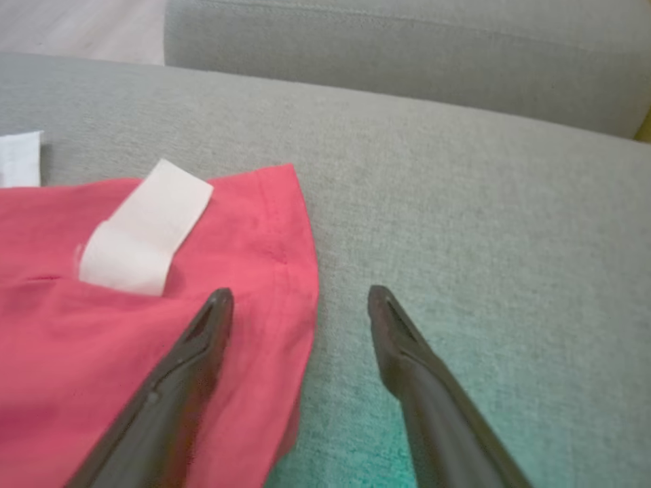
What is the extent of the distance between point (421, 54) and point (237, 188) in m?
0.292

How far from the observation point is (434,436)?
6.1 cm

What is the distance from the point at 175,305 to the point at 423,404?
7.7 cm

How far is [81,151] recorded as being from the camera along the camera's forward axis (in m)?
0.166

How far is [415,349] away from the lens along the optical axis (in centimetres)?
7.9

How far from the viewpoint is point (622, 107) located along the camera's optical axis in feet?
1.188

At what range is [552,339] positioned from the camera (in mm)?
123

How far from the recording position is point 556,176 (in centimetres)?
17.8

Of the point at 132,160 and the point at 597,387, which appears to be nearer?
the point at 597,387

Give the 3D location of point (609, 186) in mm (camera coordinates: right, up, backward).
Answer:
(141, 28, -176)

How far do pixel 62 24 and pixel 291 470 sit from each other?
1389 millimetres

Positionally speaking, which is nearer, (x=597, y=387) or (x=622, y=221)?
(x=597, y=387)

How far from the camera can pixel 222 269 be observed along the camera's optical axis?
117 mm

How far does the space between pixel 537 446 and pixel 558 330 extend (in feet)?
0.142

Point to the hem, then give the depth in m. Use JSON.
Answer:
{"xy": [295, 271], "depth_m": 0.120}

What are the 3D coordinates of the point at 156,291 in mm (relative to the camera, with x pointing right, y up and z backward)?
(-55, -15, -104)

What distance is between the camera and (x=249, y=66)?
0.379 m

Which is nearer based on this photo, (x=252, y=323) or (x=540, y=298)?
(x=252, y=323)
